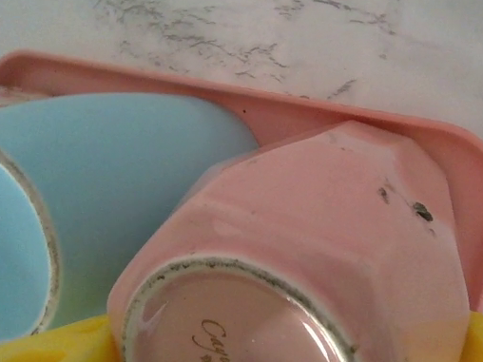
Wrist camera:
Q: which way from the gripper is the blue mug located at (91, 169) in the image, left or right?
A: Left.
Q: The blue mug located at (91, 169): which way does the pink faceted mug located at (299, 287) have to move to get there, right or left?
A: Left.
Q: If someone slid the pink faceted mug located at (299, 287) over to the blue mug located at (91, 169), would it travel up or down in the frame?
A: Up.
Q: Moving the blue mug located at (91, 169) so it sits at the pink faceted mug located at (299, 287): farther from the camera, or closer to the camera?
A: Closer.
